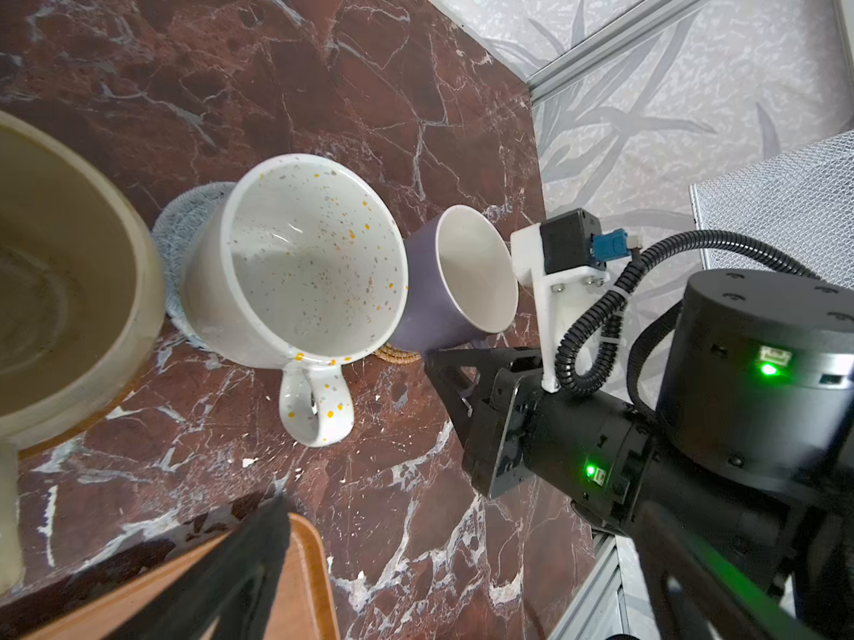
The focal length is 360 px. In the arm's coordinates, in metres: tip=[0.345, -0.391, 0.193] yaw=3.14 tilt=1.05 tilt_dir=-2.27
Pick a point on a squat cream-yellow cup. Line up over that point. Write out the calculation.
Squat cream-yellow cup: pixel (33, 265)
Where the gripper would land: (224, 470)
Offset right in the picture ≈ -0.090 m
Offset up in the picture ≈ 0.087 m
Picture right, in the arm's axes = (cos(yaw), sin(yaw)) = (cos(3.14), sin(3.14)) = (-1.000, 0.002)
Picture up, in the arm's axes = (-sin(yaw), cos(yaw)) = (-0.002, -1.000)
Move = offset right × picture right + offset up × picture up = -0.090 × (-1.000, 0.002) + 0.087 × (-0.002, -1.000) = (0.090, -0.087) m
New position = tip + move = (0.345, -0.391) + (0.090, -0.087) = (0.435, -0.478) m
Length of the move = √(0.090² + (-0.087)²) = 0.125 m
Lined up already (within 0.02 m)? 0.125 ≥ 0.02, so no
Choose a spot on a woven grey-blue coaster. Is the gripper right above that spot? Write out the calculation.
Woven grey-blue coaster: pixel (177, 232)
Where the gripper would land: (224, 470)
Offset right in the picture ≈ -0.044 m
Offset up in the picture ≈ 0.121 m
Picture right, in the arm's axes = (cos(yaw), sin(yaw)) = (cos(3.14), sin(3.14)) = (-1.000, 0.002)
Picture up, in the arm's axes = (-sin(yaw), cos(yaw)) = (-0.002, -1.000)
Move = offset right × picture right + offset up × picture up = -0.044 × (-1.000, 0.002) + 0.121 × (-0.002, -1.000) = (0.044, -0.121) m
New position = tip + move = (0.345, -0.391) + (0.044, -0.121) = (0.389, -0.512) m
Length of the move = √(0.044² + (-0.121)²) = 0.129 m
Lined up (within 0.02 m)? 0.129 ≥ 0.02, so no
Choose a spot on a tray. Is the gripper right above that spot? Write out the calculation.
Tray: pixel (305, 582)
Where the gripper would land: (224, 470)
Offset right in the picture ≈ 0.054 m
Offset up in the picture ≈ -0.068 m
Picture right, in the arm's axes = (cos(yaw), sin(yaw)) = (cos(3.14), sin(3.14)) = (-1.000, 0.002)
Picture up, in the arm's axes = (-sin(yaw), cos(yaw)) = (-0.002, -1.000)
Move = offset right × picture right + offset up × picture up = 0.054 × (-1.000, 0.002) + (-0.068) × (-0.002, -1.000) = (-0.054, 0.068) m
New position = tip + move = (0.345, -0.391) + (-0.054, 0.068) = (0.291, -0.323) m
Length of the move = √((-0.054)² + 0.068²) = 0.087 m
Lined up (within 0.02 m)? 0.087 ≥ 0.02, so no
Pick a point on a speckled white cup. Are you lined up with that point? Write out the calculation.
Speckled white cup: pixel (305, 265)
Where the gripper would land: (224, 470)
Offset right in the picture ≈ 0.025 m
Offset up in the picture ≈ 0.120 m
Picture right, in the arm's axes = (cos(yaw), sin(yaw)) = (cos(3.14), sin(3.14)) = (-1.000, 0.002)
Picture up, in the arm's axes = (-sin(yaw), cos(yaw)) = (-0.002, -1.000)
Move = offset right × picture right + offset up × picture up = 0.025 × (-1.000, 0.002) + 0.120 × (-0.002, -1.000) = (-0.025, -0.120) m
New position = tip + move = (0.345, -0.391) + (-0.025, -0.120) = (0.320, -0.511) m
Length of the move = √((-0.025)² + (-0.120)²) = 0.123 m
Lined up (within 0.02 m)? 0.123 ≥ 0.02, so no
